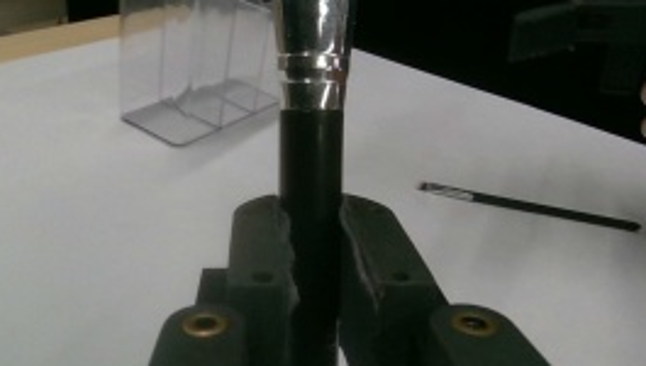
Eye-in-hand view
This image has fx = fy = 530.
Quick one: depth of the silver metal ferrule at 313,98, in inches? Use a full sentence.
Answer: The camera sees the silver metal ferrule at 313,98 at a depth of 3.1 inches.
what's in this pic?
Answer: A dark gripper is holding a black-handled brush with a silver metal collar over a white table, with a thin dark brush and a clear plastic container behind it.
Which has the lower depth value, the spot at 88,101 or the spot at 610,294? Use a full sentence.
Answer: When the spot at 88,101 and the spot at 610,294 are compared by distance to the camera, the closer is the spot at 610,294.
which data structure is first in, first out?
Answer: A queue
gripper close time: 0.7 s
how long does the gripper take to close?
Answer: The gripper takes 0.7 s to close.
